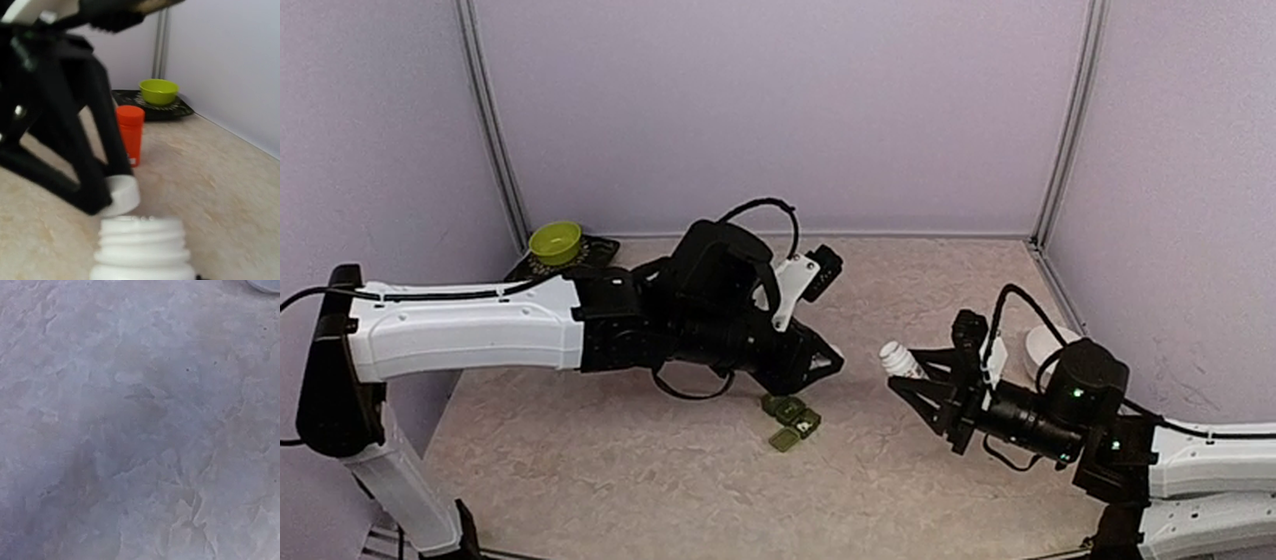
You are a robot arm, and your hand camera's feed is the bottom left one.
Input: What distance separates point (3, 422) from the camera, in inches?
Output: 13.7
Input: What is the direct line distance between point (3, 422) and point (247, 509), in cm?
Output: 21.7
